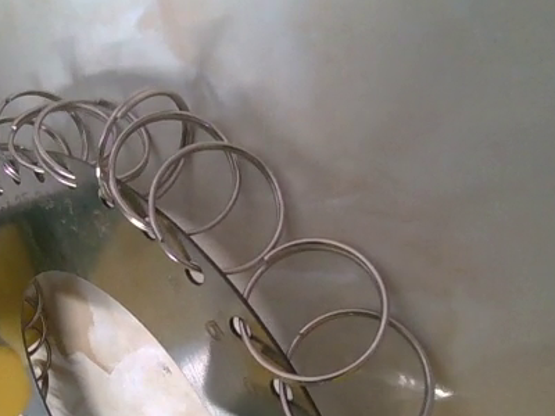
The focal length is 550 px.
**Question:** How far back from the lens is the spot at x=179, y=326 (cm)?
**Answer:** From where the picture was taken, the spot at x=179, y=326 is about 9.9 cm away.

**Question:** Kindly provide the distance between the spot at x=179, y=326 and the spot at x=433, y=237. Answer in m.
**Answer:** The 3D distance between the spot at x=179, y=326 and the spot at x=433, y=237 comes to 0.049 m.

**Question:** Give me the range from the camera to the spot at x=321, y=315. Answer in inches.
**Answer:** Measured from the camera, the spot at x=321, y=315 is 3.7 in away.

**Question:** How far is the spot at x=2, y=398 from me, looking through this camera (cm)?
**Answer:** In this image, the depth of the spot at x=2, y=398 is roughly 12.3 cm.

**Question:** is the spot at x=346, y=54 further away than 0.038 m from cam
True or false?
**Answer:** true

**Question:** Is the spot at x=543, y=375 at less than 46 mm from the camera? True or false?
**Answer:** false

